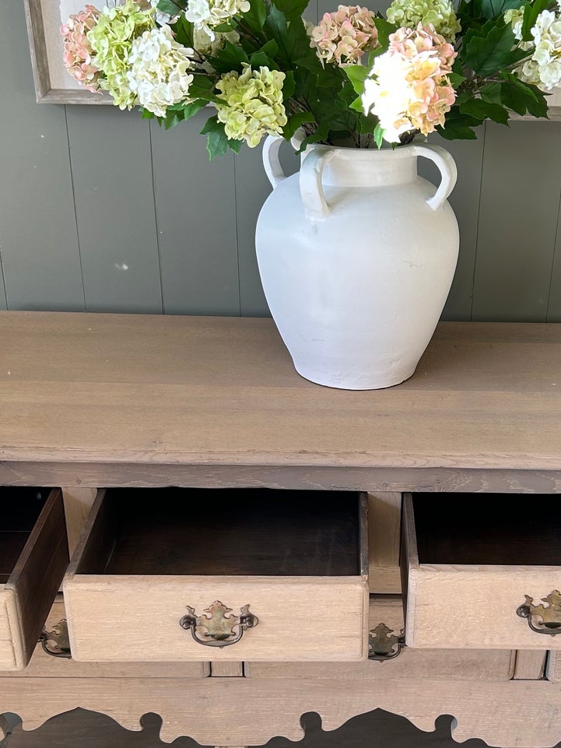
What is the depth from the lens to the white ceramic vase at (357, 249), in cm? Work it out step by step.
Opposite edges: (355, 148), (357, 391)
Actual size across the view: about 31.9 cm
Apparent size = sqrt((357 - 355)^2 + (391 - 148)^2) = 243 px
Focal length: about 1070 px
Distance from the camera = focal length * actual size / apparent size = 1070 * 31.9 / 243 = 140.5 cm
